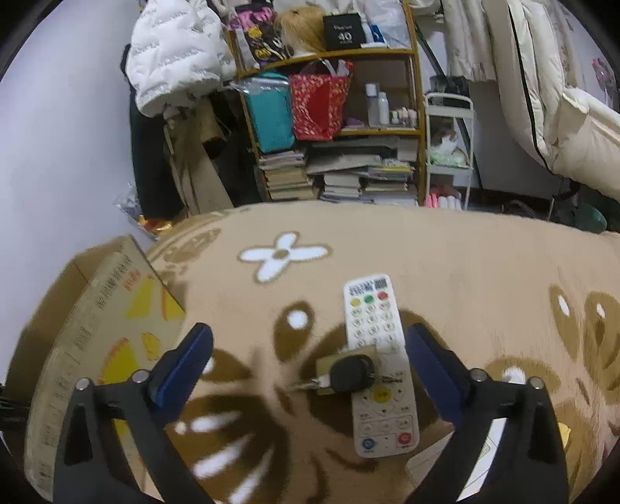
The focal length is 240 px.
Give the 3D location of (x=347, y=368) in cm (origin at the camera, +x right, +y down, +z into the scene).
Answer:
(2.5, 7.5, 14.7)

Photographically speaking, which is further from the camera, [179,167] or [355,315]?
[179,167]

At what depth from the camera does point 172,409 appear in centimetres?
5.9

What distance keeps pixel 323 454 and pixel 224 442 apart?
0.073 meters

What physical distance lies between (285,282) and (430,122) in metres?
0.995

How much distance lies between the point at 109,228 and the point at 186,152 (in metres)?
0.507

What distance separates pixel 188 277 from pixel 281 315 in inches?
5.99

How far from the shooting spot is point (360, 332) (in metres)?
0.175

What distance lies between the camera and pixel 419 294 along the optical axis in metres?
0.206

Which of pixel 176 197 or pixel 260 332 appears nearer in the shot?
pixel 260 332

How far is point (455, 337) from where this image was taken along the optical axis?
6.43 inches

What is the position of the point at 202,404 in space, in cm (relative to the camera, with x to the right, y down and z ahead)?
(-8.7, 12.0, 15.2)

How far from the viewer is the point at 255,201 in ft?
3.686

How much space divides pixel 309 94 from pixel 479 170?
0.932 m

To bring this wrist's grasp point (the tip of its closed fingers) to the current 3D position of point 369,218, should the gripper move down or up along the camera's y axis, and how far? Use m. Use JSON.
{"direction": "up", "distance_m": 0.089}

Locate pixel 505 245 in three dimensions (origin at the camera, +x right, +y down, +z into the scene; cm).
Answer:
(25.2, -1.4, 23.1)

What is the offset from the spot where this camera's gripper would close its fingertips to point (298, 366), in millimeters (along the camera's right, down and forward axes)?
(-10, 50, 44)

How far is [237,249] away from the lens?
0.313m

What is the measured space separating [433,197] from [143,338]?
3.540 feet

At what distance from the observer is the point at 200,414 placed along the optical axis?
0.477 feet

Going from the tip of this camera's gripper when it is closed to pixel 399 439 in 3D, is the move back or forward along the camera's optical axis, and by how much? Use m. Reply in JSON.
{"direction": "back", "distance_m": 0.019}

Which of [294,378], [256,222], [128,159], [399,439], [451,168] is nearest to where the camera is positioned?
[399,439]

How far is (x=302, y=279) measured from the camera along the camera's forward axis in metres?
0.246

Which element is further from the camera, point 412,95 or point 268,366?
point 412,95

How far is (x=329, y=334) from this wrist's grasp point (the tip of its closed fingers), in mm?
70

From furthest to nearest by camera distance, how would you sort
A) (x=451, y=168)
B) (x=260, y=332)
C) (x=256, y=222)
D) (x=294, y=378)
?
(x=451, y=168) > (x=256, y=222) > (x=260, y=332) > (x=294, y=378)

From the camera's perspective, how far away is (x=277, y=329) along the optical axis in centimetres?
20.2
